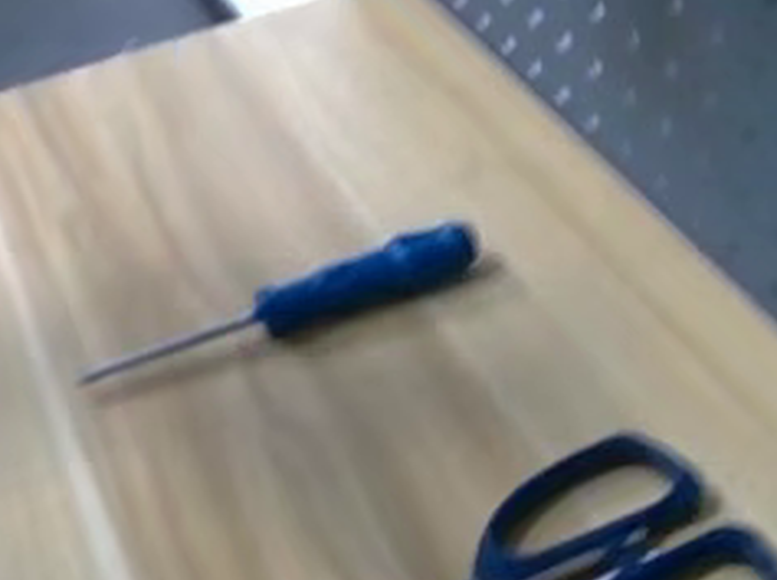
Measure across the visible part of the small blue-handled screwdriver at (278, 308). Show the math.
Real span ≈ 15.4 cm
Edges: (82, 374), (474, 243)
Span in pixels = √((474 - 82)² + (374 - 243)²) = 413 px
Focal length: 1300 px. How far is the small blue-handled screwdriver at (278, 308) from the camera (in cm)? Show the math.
Depth = focal length · real span / span in pixels = 1300 · 15.4 / 413 = 48.5 cm
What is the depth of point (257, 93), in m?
0.606
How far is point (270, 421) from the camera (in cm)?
44.7
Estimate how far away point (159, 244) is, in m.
0.528
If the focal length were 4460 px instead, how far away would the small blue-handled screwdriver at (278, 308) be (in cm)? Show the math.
Depth = focal length · real span / span in pixels = 4460 · 15.4 / 413 = 166.3 cm
